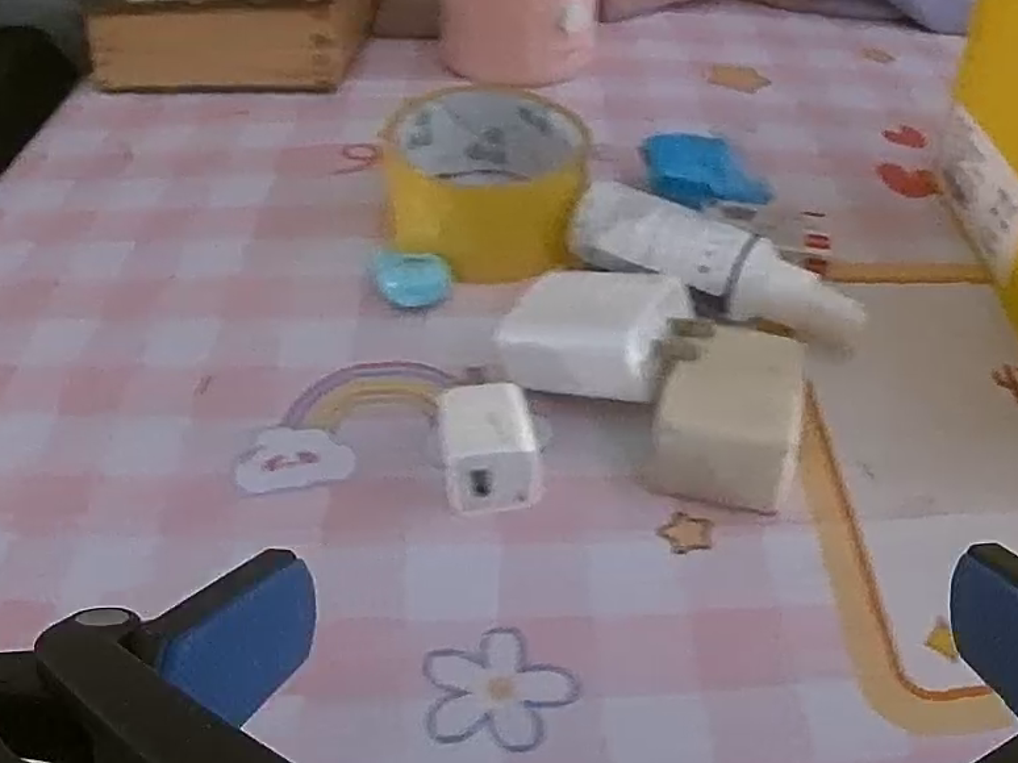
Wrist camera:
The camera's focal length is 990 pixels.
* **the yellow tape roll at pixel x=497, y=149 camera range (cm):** 43.2
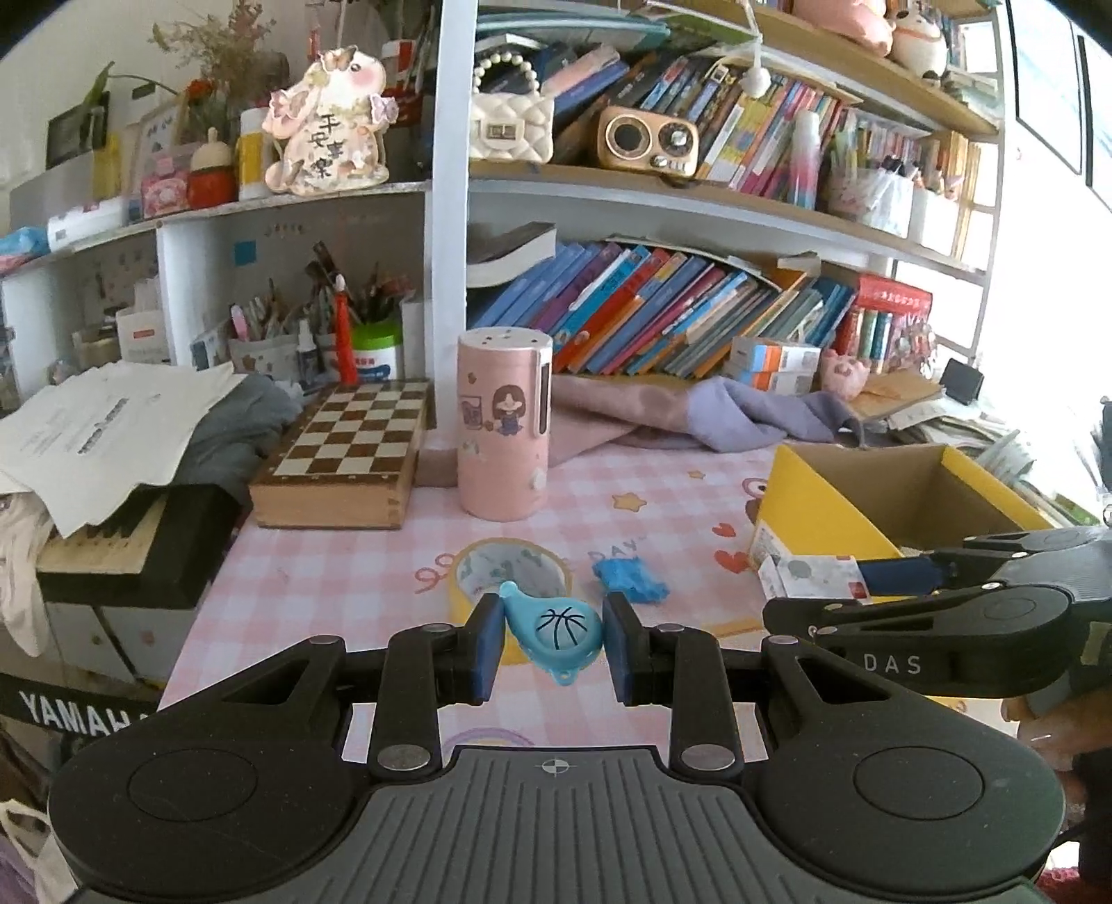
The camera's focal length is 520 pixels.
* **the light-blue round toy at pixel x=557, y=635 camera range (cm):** 12.4
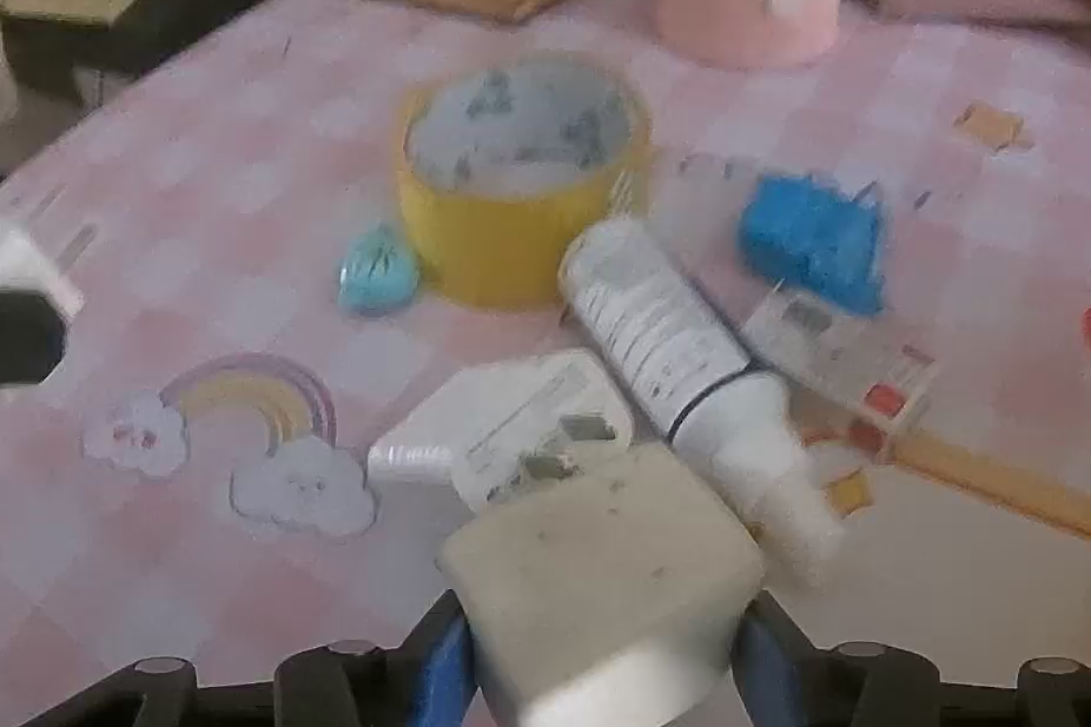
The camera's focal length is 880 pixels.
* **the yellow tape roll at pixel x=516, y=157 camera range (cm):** 32.0
